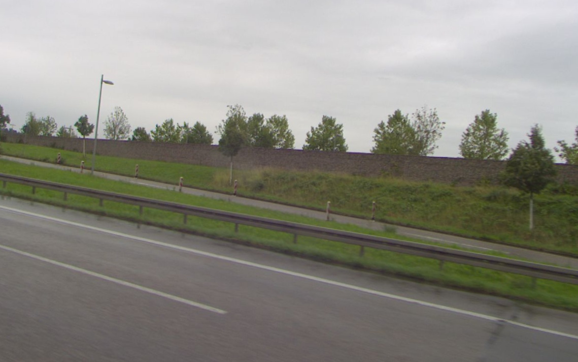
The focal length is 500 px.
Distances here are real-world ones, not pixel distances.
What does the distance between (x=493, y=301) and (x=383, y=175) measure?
2820 centimetres

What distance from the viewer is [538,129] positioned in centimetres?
2798

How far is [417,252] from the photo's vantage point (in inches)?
490

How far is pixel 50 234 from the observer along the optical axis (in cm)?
1024

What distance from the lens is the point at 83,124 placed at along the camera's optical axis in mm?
53380

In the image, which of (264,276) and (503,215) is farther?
(503,215)

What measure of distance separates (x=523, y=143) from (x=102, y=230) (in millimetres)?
23693

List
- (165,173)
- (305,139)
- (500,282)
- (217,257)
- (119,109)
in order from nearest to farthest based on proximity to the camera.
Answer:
(217,257) → (500,282) → (165,173) → (119,109) → (305,139)

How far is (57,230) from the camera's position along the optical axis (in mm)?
11163

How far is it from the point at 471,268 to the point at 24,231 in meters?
11.6

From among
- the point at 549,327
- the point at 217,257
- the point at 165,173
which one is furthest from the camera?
the point at 165,173

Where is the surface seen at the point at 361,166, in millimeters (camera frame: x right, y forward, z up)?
(5674, 40354, 1127)

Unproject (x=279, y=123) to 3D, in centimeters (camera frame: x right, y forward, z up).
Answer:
(-153, 7755, 853)

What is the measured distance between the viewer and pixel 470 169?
35.2 m

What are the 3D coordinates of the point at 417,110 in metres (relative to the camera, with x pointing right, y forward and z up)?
(9.97, 40.05, 5.28)

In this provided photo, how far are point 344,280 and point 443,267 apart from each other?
373 cm

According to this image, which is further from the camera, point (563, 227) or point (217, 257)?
point (563, 227)

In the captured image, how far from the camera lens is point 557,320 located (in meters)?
8.90

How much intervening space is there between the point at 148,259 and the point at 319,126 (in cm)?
6442

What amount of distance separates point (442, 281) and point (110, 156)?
5699 centimetres

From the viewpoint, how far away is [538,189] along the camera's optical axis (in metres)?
27.6

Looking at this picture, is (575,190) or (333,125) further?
(333,125)

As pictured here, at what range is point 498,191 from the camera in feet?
104
